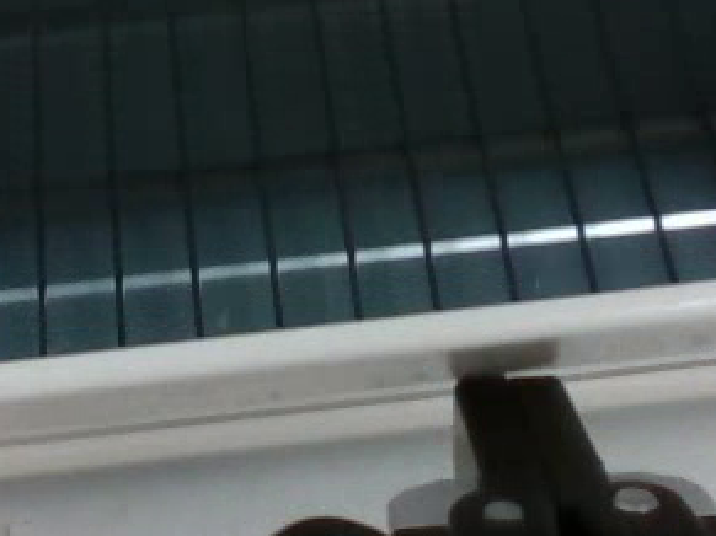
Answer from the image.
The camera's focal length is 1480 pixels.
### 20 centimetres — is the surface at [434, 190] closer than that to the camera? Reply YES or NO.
NO

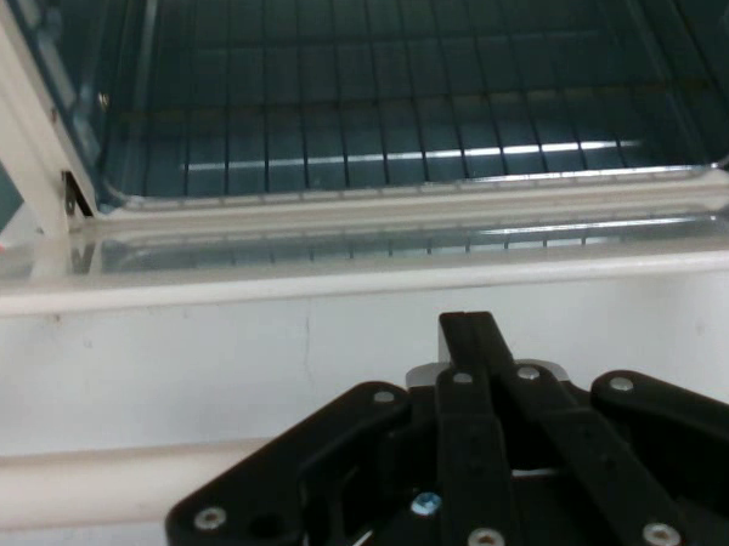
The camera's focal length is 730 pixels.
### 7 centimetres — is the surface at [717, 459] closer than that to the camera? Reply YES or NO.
NO

